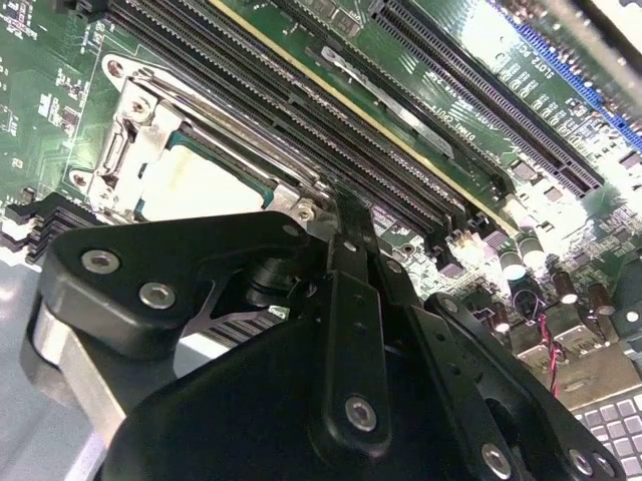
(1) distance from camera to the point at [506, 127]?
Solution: about 4.7 in
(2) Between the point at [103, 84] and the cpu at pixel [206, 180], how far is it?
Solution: about 1.9 in
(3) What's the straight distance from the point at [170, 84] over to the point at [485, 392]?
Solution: about 5.3 in
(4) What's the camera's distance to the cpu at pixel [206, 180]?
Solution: about 5.9 in
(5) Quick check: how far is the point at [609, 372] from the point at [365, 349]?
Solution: about 5.3 in
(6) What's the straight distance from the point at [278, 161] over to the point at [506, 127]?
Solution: about 3.0 in
